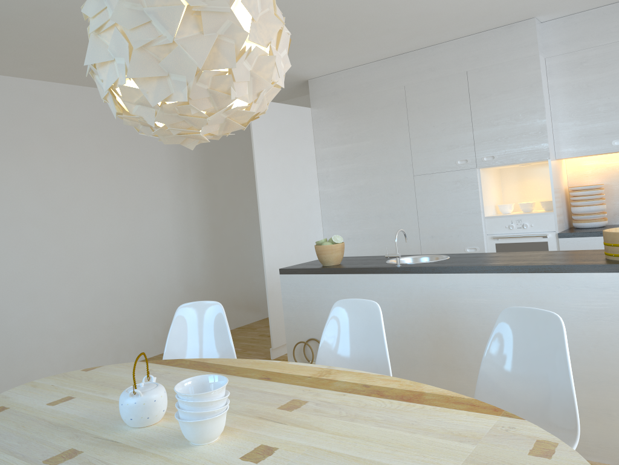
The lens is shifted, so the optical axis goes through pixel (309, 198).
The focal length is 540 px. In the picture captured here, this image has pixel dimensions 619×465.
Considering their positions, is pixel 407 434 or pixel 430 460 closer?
pixel 430 460

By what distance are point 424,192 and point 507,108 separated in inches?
40.8

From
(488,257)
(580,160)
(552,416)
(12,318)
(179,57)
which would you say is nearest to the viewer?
(179,57)

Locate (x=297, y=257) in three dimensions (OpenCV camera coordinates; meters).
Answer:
(-0.12, 0.58, 5.28)

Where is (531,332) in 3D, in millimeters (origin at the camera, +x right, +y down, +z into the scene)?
(818, 492, 1976)

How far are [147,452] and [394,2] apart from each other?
3200 millimetres

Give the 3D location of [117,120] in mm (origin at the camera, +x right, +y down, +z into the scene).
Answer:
(-1918, -783, 5347)

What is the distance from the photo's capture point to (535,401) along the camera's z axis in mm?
1913

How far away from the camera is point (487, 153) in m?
4.61

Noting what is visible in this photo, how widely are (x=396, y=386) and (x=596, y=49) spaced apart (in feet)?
12.0

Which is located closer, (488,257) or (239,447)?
(239,447)

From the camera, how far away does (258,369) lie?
2.15 m

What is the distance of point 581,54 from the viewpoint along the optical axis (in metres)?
4.32

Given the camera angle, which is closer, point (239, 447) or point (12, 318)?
point (239, 447)

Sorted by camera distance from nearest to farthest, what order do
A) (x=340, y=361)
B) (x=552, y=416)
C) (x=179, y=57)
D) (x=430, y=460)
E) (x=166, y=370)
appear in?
(x=430, y=460)
(x=179, y=57)
(x=552, y=416)
(x=166, y=370)
(x=340, y=361)

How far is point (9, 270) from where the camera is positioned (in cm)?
440

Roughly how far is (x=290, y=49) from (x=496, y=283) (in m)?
2.69

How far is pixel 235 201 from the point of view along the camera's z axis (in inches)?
259

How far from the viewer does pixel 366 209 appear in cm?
535

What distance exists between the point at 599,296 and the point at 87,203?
427 cm

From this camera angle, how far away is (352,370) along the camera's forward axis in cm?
201

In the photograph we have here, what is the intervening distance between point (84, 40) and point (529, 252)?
334cm

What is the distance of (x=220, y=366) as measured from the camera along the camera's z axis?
223 cm
